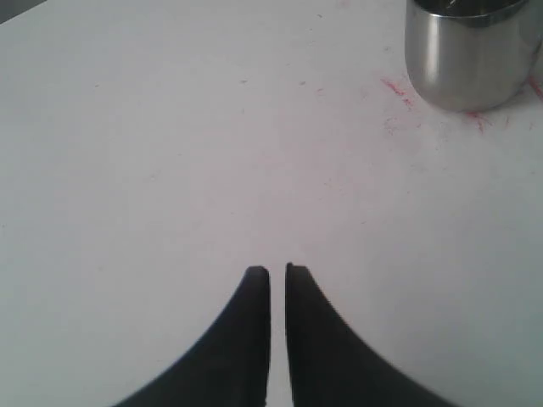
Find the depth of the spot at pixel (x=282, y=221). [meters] Around 0.35 meters
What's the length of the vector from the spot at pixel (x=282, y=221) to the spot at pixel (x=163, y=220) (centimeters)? Around 11 centimeters
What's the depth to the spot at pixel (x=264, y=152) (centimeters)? Around 40 centimeters
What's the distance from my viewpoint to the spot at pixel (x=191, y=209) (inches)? Around 15 inches
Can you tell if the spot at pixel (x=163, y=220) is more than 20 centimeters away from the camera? Yes
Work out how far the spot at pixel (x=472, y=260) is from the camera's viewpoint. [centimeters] Around 29 centimeters
